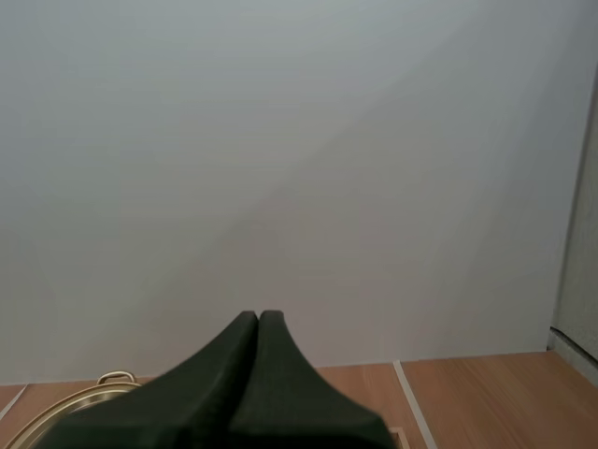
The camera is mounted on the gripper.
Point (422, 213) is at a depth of 0.528m.
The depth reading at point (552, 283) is 0.572m.
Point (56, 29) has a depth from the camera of 0.436m.
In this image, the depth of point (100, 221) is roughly 0.517m.
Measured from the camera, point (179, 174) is 0.499m away.
